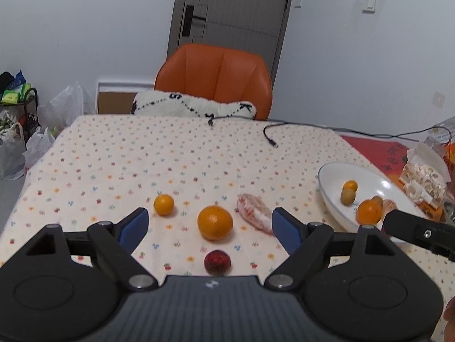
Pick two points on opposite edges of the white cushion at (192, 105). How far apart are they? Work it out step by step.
True size ≈ 46.9 cm
Opposite edges: (133, 102), (256, 109)
Apparent size = sqrt((256 - 133)^2 + (109 - 102)^2) = 123 px
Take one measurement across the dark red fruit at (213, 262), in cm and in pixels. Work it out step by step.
True size ≈ 2.6 cm
Opposite edges: (203, 262), (231, 262)
Apparent size = 231 - 203 = 28 px
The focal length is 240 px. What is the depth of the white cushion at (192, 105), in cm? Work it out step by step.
Depth = focal length * true size / apparent size = 240 * 46.9 / 123 = 91.5 cm
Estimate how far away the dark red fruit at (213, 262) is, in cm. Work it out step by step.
Depth = focal length * true size / apparent size = 240 * 2.6 / 28 = 22.3 cm
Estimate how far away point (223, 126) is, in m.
0.55
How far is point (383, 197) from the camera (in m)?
0.35
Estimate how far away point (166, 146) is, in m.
0.42
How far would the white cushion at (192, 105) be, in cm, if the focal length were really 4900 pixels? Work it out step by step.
Depth = focal length * true size / apparent size = 4900 * 46.9 / 123 = 1868.4 cm
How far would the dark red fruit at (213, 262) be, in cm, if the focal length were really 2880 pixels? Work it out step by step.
Depth = focal length * true size / apparent size = 2880 * 2.6 / 28 = 267.4 cm
